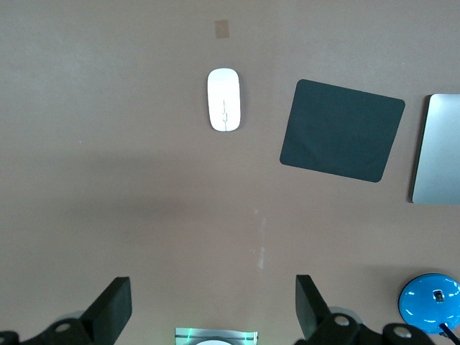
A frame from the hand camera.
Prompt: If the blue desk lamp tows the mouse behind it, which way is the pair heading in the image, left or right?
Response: right

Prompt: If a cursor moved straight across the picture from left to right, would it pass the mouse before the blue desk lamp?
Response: yes

